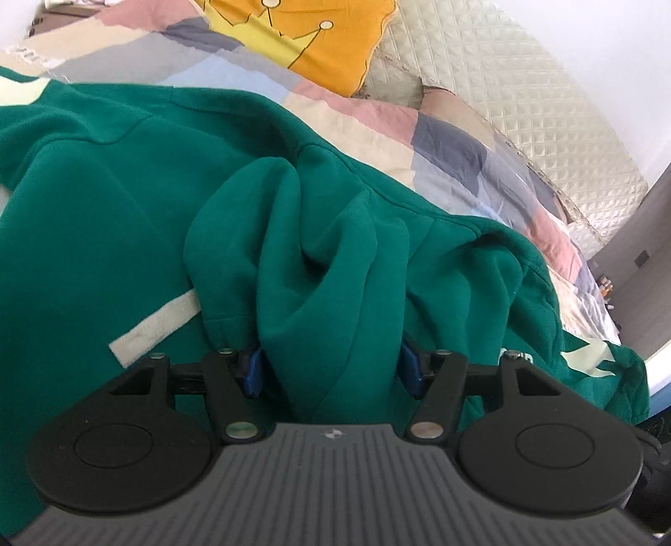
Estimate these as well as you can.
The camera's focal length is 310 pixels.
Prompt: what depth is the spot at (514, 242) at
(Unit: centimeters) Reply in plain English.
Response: The estimated depth of the spot at (514, 242) from the camera is 31.2 centimeters.

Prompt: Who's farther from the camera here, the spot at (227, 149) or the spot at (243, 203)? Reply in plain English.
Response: Between the spot at (227, 149) and the spot at (243, 203), the greater distance from the camera belongs to the spot at (227, 149).

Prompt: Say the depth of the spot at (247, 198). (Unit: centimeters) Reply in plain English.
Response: The photo places the spot at (247, 198) at a depth of 18.1 centimeters.

